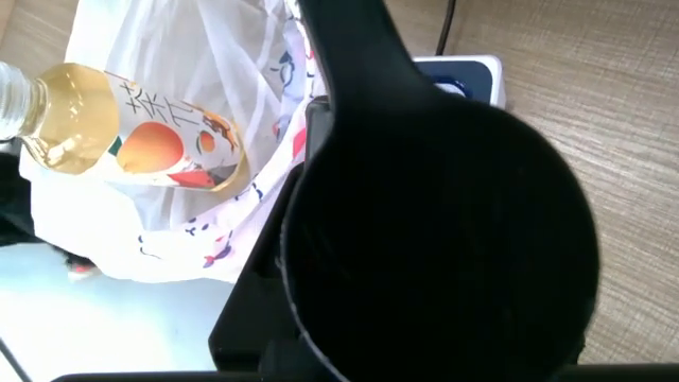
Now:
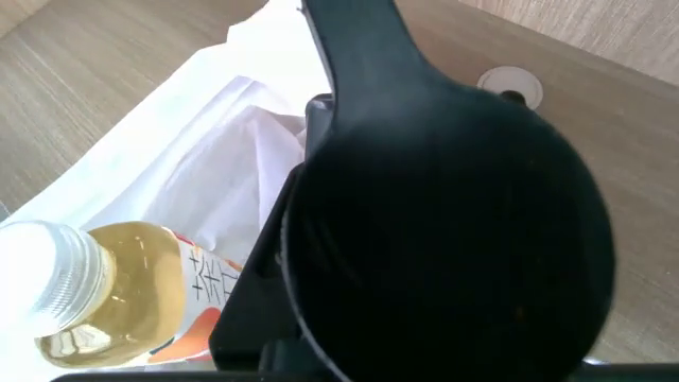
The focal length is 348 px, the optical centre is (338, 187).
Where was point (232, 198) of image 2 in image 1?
[199, 68]
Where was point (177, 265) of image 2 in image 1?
[107, 90]
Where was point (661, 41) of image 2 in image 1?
out of view
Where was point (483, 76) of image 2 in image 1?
out of view
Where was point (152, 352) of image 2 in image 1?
[111, 154]
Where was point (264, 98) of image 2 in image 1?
out of view
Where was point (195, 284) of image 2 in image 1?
[130, 102]
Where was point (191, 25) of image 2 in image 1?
out of view
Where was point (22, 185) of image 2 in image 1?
hidden
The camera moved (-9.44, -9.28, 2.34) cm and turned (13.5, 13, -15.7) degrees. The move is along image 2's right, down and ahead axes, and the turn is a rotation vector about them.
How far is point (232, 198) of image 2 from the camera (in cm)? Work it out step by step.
Same point in image 1: (199, 68)
Lens distortion: small
Without the rotation = (199, 68) rotated by (-13.5, -13, 15.7) degrees = (141, 101)
Disparity in y = 101 - 198 = -97 px
Pixels from centre = 101 - 187 = -86 px
Depth = (focal length · move down - pixels from centre · move ahead) / disparity = (348 · (-9.28) - (-86) · 2.34) / (-97) = (-3229.44 - (-201.24)) / (-97) = -3028.2 / (-97) = 31.2 cm
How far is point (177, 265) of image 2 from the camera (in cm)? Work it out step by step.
Same point in image 1: (107, 90)
Lens distortion: small
Without the rotation = (107, 90) rotated by (-13.5, -13, 15.7) degrees = (24, 87)
Disparity in y = 87 - 265 = -178 px
Pixels from centre = 87 - 187 = -100 px
Depth = (focal length · move down - pixels from centre · move ahead) / disparity = (348 · (-9.28) - (-100) · 2.34) / (-178) = (-3229.44 - (-234)) / (-178) = -2995.44 / (-178) = 16.8 cm
